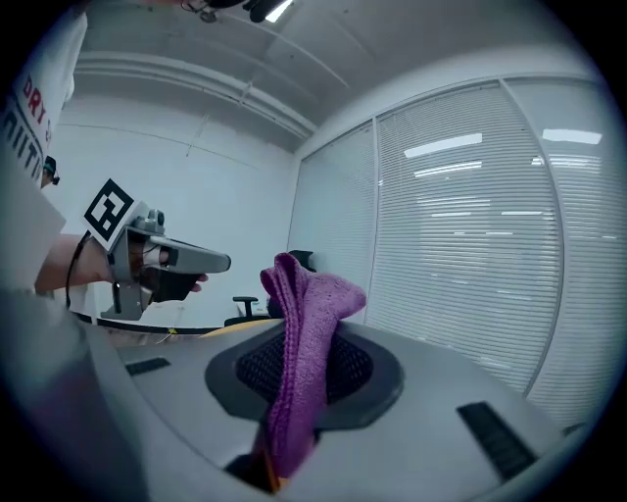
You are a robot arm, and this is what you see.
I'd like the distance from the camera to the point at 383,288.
88 centimeters, roughly.
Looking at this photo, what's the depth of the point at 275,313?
Roughly 135 centimeters from the viewpoint.
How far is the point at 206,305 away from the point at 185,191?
Somewhere around 133 centimeters.
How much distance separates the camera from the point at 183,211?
The camera is 128 centimeters from the point at 183,211.
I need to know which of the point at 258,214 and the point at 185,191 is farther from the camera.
the point at 258,214
